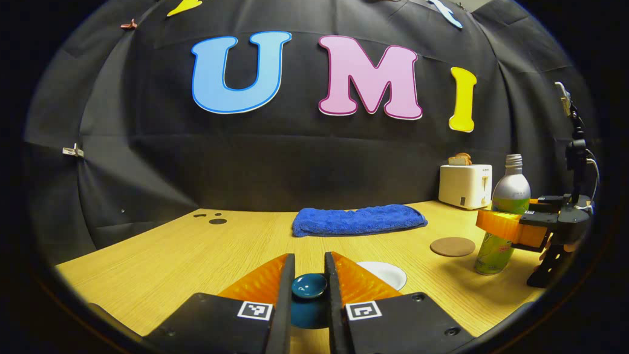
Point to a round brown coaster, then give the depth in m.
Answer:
[452,247], 0.285 m

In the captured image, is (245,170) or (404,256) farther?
(245,170)

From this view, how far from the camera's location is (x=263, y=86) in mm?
493

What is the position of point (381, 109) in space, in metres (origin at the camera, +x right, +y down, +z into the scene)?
(0.217, -0.242, 0.561)

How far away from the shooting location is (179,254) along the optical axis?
0.908ft

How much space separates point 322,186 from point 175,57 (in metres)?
0.742

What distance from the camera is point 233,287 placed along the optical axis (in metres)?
0.086

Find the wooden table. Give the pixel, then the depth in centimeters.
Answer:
[177,258], 25.9 centimeters

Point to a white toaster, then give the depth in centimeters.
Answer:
(464, 184), 52.7 centimeters

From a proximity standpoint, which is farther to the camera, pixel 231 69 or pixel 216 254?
pixel 231 69

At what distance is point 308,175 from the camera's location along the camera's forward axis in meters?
0.604

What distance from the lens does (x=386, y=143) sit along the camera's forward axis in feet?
1.969

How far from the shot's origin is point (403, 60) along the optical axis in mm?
514

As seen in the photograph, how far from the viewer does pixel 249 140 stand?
54.7 centimetres

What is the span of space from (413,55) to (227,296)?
0.836 meters

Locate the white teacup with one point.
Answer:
[383,273]

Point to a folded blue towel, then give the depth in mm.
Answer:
(358, 219), 493 mm

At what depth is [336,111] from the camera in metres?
0.546

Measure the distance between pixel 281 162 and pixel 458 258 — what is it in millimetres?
537

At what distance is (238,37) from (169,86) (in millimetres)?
298

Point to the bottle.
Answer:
[513, 188]

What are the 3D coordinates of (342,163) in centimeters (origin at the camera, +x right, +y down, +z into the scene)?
(8.9, -4.9, 60.4)

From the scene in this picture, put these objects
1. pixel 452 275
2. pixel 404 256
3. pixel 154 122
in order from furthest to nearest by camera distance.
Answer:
pixel 154 122 → pixel 404 256 → pixel 452 275
